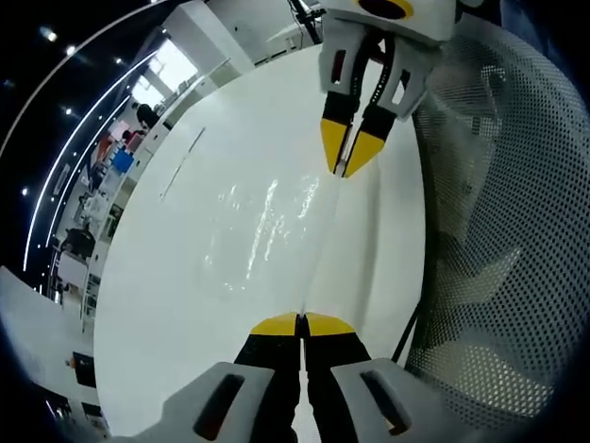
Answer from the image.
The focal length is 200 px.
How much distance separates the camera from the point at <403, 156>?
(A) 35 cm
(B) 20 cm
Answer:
B
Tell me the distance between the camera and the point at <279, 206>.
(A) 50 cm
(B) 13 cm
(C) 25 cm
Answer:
C
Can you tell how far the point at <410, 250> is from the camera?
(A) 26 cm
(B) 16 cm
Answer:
B
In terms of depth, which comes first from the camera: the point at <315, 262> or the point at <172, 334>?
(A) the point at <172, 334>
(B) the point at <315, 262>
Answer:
B
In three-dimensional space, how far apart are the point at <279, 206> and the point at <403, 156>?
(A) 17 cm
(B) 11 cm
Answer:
A
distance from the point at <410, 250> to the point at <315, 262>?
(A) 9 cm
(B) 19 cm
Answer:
A
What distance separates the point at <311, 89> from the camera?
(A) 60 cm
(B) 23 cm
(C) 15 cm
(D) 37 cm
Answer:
D
